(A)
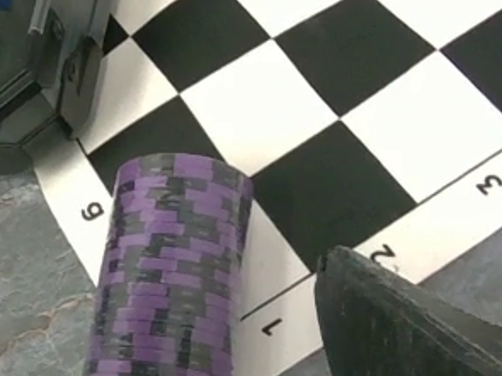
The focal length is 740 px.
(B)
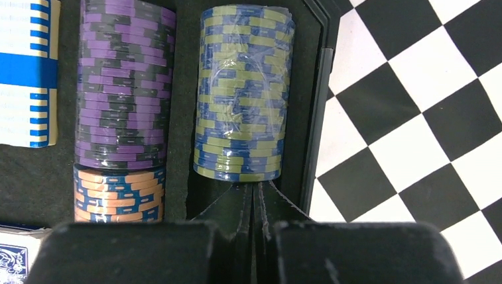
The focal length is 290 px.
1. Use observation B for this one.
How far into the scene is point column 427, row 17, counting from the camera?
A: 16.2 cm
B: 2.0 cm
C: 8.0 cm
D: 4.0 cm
A
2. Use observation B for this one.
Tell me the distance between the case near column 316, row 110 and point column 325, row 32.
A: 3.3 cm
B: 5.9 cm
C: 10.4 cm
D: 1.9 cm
A
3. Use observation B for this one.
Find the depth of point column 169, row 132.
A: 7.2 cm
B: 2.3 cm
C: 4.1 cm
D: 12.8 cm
D
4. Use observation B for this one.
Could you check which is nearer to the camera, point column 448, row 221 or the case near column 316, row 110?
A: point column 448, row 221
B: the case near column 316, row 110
B
